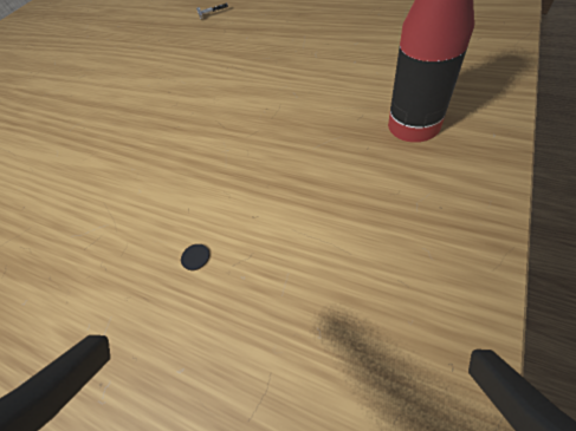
Q: What depth does the camera see the bottle at pixel 434,43 at?
A) 9.2 centimeters
B) 4.5 centimeters
C) 19.1 centimeters
D) 39.4 centimeters
A: C
Q: Would the point at 315,243 be more than 10 centimeters from the camera in this shot?
A) No
B) Yes
A: B
Q: Please tell me whether the bolt at pixel 211,11 or the coin at pixel 195,256 is farther from the camera.
A) the coin
B) the bolt
A: B
Q: Which one is more in the foreground, the point at 299,374 or the point at 30,44?
A) the point at 30,44
B) the point at 299,374
A: B
Q: what is distance of the point at 288,1 to the camera
A) 43.6 centimeters
B) 84.7 centimeters
A: A
Q: Hey, which is nearer the camera, the point at 115,50 or the point at 498,129?
A) the point at 498,129
B) the point at 115,50
A: A
